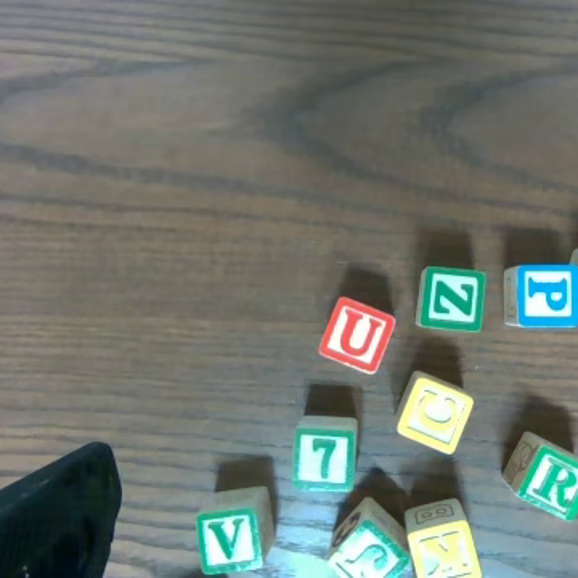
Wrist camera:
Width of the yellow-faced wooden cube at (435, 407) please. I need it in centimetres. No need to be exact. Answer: Roughly 3 centimeters.
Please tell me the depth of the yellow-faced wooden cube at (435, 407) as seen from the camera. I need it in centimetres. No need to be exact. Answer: Roughly 25 centimeters.
